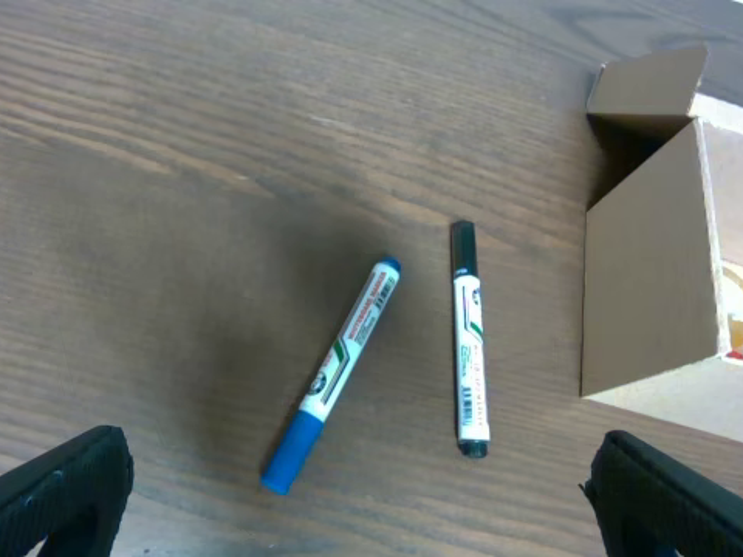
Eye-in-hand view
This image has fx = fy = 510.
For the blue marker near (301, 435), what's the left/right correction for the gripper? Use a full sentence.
The sideways correction needed to align the end effector with the blue marker near (301, 435) is 2.7 cm to the left.
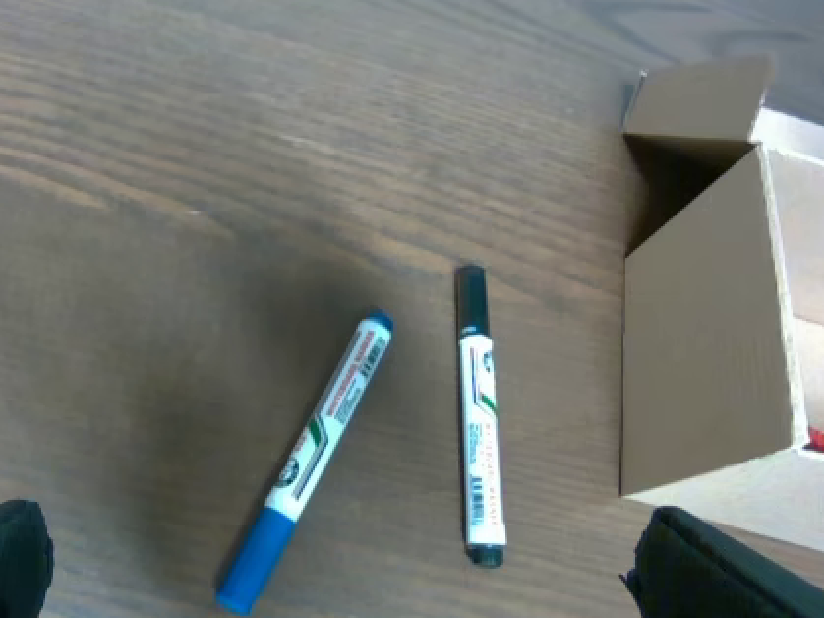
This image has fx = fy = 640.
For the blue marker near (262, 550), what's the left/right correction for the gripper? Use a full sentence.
The sideways correction needed to align the end effector with the blue marker near (262, 550) is 2.9 cm to the left.
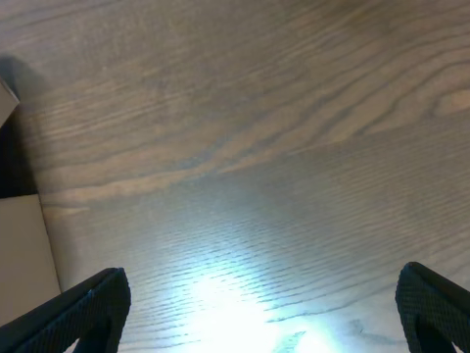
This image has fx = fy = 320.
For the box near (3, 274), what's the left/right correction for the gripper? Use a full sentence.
The sideways correction needed to align the end effector with the box near (3, 274) is 23.1 cm to the left.
